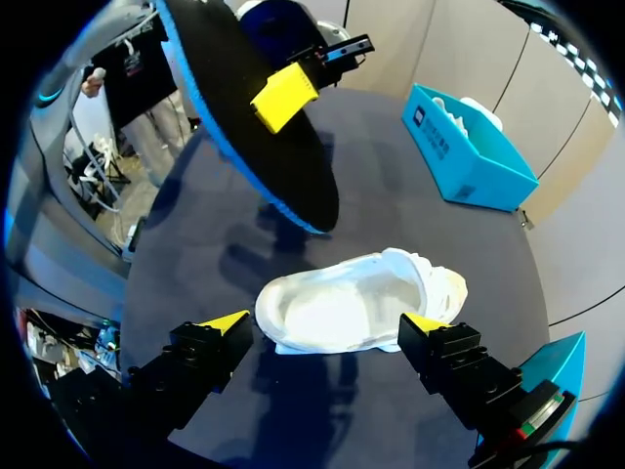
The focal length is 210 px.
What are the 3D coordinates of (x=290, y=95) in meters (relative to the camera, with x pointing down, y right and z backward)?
(-0.076, -0.019, -0.087)

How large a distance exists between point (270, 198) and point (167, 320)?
0.30 m

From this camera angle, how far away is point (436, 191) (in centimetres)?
41.2

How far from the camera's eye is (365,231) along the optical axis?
0.34 meters

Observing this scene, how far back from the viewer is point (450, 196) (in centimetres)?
38.7

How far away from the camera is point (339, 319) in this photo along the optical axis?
0.23 meters

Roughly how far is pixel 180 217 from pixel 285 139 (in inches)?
13.14

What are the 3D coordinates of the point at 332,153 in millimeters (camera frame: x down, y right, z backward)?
(-192, 14, -429)

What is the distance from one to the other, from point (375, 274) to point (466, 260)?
25.6cm

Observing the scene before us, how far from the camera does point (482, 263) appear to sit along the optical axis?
33.3 cm

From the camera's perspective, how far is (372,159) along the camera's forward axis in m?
0.43

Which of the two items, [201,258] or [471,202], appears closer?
[201,258]

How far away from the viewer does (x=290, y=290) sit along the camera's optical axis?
19.0cm

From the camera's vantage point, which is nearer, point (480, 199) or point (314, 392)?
point (314, 392)

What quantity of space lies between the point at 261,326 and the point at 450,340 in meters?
0.16

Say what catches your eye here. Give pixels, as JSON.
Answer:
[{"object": "shoe", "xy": [323, 324]}]

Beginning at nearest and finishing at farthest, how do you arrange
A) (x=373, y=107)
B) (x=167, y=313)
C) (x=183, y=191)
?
(x=167, y=313) < (x=183, y=191) < (x=373, y=107)

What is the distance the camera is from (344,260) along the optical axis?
310mm
